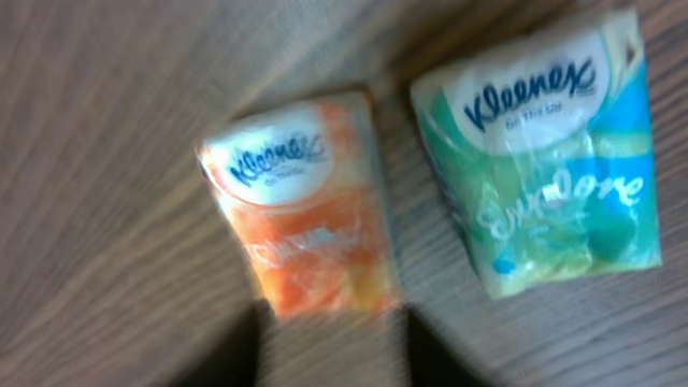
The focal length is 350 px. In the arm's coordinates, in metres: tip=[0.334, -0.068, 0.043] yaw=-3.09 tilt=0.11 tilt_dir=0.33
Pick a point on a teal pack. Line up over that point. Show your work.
Teal pack: pixel (533, 111)
Going straight down, the gripper lands at: (348, 267)
Error right in the picture: about 0.045 m
Error up in the picture: about 0.053 m
Picture right, in the arm's axes = (cos(yaw), sin(yaw)) = (cos(-3.09), sin(-3.09)) = (-0.999, -0.052)
Picture up, in the arm's axes = (-sin(yaw), cos(yaw)) = (0.052, -0.999)
Move = error right * picture right + error up * picture up = 0.045 * (-0.999, -0.052) + 0.053 * (0.052, -0.999) = (-0.042, -0.055) m
Target = tip + move = (0.334, -0.068) + (-0.042, -0.055) = (0.292, -0.123) m
Length of the move = sqrt((-0.042)^2 + (-0.055)^2) = 0.069 m
Already lined up (within 0.02 m)? 0.069 >= 0.02, so no
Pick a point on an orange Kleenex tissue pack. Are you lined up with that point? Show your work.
Orange Kleenex tissue pack: pixel (290, 165)
Going straight down, the gripper lands at: (348, 267)
Error right in the picture: about -0.016 m
Error up in the picture: about 0.036 m
Picture right, in the arm's axes = (cos(yaw), sin(yaw)) = (cos(-3.09), sin(-3.09)) = (-0.999, -0.052)
Picture up, in the arm's axes = (-sin(yaw), cos(yaw)) = (0.052, -0.999)
Move = error right * picture right + error up * picture up = -0.016 * (-0.999, -0.052) + 0.036 * (0.052, -0.999) = (0.018, -0.035) m
Target = tip + move = (0.334, -0.068) + (0.018, -0.035) = (0.352, -0.103) m
Length of the move = sqrt(0.018^2 + (-0.035)^2) = 0.039 m
Lined up (within 0.02 m)? 0.039 >= 0.02, so no
